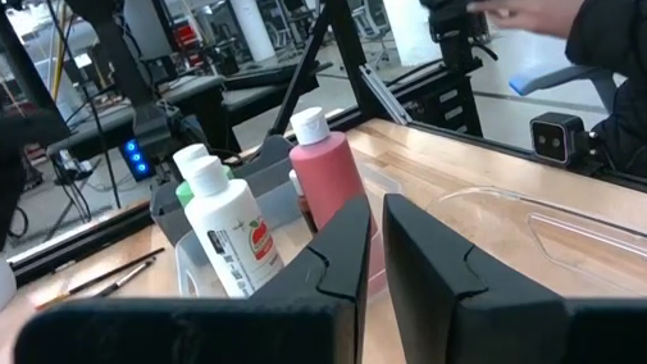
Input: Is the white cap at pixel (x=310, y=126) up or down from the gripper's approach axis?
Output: Down
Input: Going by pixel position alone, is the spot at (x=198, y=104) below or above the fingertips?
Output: Above
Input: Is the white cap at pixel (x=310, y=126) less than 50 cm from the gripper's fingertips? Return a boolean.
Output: True
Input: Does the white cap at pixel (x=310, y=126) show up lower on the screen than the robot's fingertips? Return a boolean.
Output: False
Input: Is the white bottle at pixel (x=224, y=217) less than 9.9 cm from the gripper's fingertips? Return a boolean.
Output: False
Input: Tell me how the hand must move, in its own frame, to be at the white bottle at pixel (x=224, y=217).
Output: Left 9.8 cm / down 11.2 cm / forward 18.3 cm
